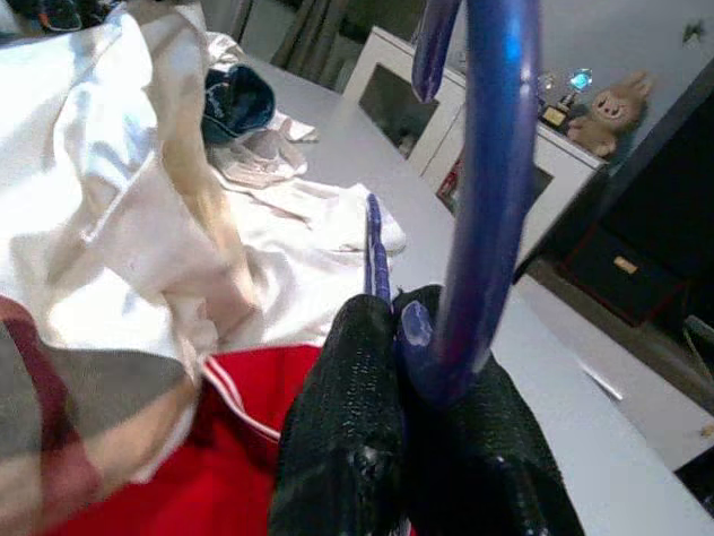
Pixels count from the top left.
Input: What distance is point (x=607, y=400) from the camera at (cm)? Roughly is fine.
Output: 56 cm
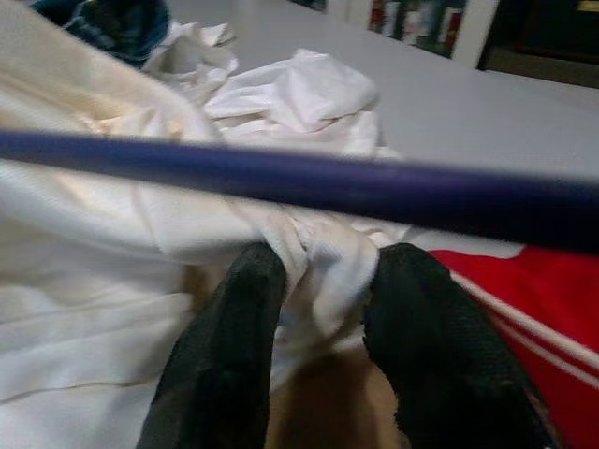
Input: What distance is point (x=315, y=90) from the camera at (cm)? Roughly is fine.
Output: 37 cm
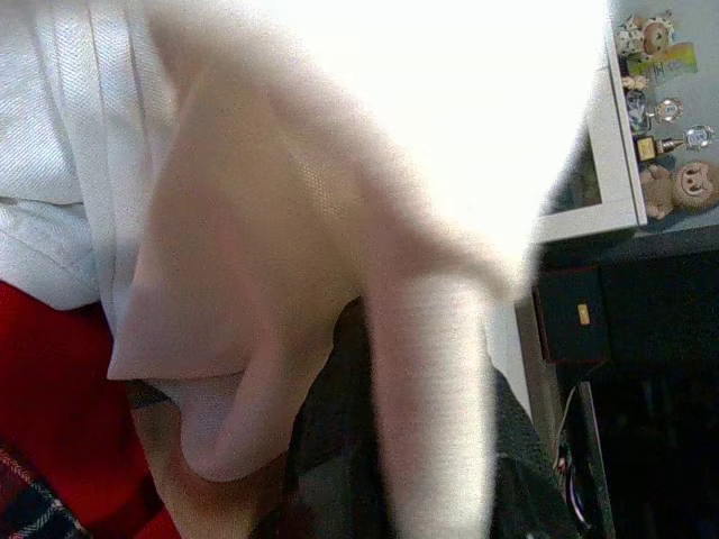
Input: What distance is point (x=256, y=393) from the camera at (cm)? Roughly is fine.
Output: 9 cm
